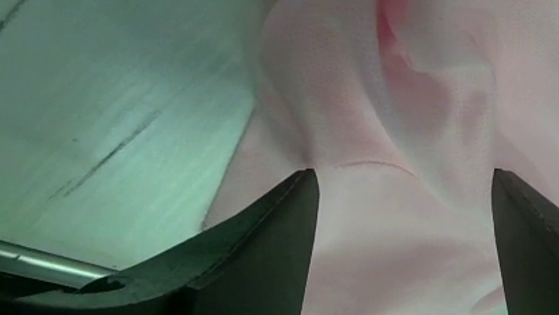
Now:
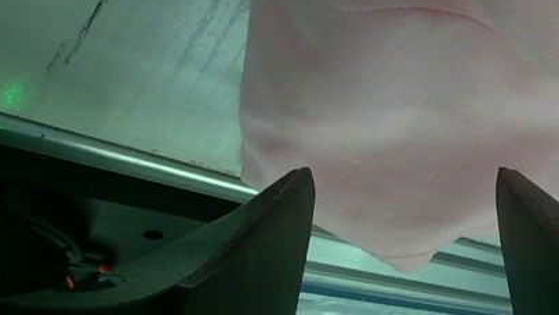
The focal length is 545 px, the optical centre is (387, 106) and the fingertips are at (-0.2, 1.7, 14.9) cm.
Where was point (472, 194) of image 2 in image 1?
[381, 296]
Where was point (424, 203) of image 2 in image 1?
[345, 304]
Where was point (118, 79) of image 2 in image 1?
[103, 208]
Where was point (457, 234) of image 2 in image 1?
out of view
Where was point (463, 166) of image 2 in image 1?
[381, 274]
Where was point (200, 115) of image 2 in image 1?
[162, 239]
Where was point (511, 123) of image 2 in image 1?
[417, 238]
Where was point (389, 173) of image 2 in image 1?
[321, 282]
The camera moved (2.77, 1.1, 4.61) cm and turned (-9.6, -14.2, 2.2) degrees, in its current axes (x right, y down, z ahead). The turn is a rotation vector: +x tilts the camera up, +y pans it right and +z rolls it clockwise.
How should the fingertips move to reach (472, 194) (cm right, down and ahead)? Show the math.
In image 1: (381, 296)
Lens distortion: small
Without the rotation = (381, 296) rotated by (9.6, 14.2, -2.2) degrees = (522, 199)
Shift in x = 522 - 472 = 50 px
Pixels from centre = 522 - 387 = 135 px
Depth = (focal length * move right - pixels from centre * move ahead) / shift = (545 * 2.77 - 135 * 4.61) / 50 = (1509.65 - 622.35) / 50 = 887.3 / 50 = 17.7 cm
Right of the camera = (x - centre x) * depth / focal length = (472 - 387) * 17.7 / 545 = 2.8 cm
Down from the camera = (y - centre y) * depth / focal length = (194 - 106) * 17.7 / 545 = 2.9 cm
From the fingertips = (right, down, depth) - fingertips = (2.8, 2.9, 17.7) - (-0.2, 1.7, 14.9) = (3.0, 1.2, 2.8) cm
Between the fingers? no
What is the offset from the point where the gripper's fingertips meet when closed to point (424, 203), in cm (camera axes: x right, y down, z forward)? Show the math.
In image 1: (345, 304)
Lens distortion: small
Without the rotation = (345, 304) rotated by (9.6, 14.2, -2.2) degrees = (486, 206)
Shift in x = 486 - 424 = 62 px
Pixels from centre = 486 - 387 = 99 px
Depth = (focal length * move right - pixels from centre * move ahead) / shift = (545 * 2.77 - 99 * 4.61) / 62 = (1509.65 - 456.39) / 62 = 1053.26 / 62 = 17.0 cm
Right of the camera = (x - centre x) * depth / focal length = (424 - 387) * 17.0 / 545 = 1.2 cm
Down from the camera = (y - centre y) * depth / focal length = (203 - 106) * 17.0 / 545 = 3.0 cm
From the fingertips = (right, down, depth) - fingertips = (1.2, 3.0, 17.0) - (-0.2, 1.7, 14.9) = (1.4, 1.3, 2.1) cm
Between the fingers? no
